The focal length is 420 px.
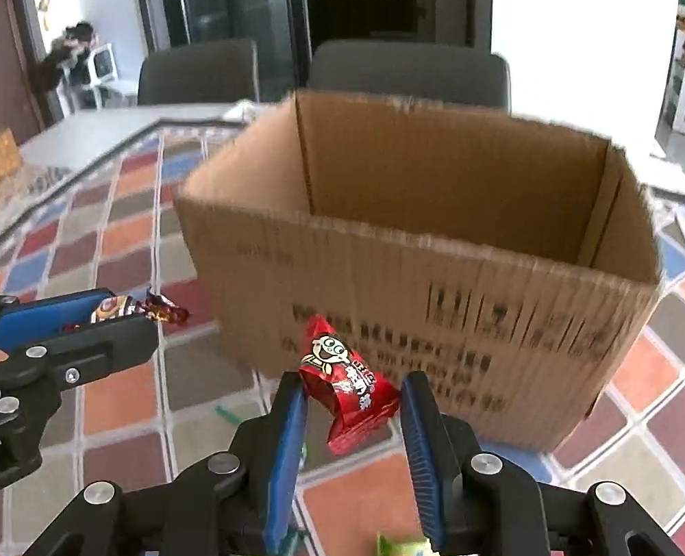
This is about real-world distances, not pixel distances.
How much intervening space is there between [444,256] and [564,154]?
0.497 ft

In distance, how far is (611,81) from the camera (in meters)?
1.018

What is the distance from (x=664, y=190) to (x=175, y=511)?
0.628m

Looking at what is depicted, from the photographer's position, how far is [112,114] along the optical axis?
88.3cm

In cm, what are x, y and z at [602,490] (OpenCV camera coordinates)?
(4.8, 4.0, 6.1)

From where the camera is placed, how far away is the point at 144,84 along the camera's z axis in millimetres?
918

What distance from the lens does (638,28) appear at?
866mm

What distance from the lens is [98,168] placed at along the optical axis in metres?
0.615

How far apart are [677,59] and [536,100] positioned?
2.596m

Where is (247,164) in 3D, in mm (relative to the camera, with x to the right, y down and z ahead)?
(-60, -71, 254)

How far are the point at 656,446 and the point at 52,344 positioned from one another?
32.6 cm

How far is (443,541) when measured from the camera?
6.1cm

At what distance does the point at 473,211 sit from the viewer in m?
0.292

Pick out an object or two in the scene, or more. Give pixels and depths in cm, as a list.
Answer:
- small red snack pack (351, 392): 10.5 cm

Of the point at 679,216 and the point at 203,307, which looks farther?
the point at 679,216

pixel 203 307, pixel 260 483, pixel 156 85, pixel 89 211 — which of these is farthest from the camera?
pixel 156 85

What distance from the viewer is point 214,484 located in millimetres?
68

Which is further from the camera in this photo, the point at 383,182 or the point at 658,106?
the point at 658,106
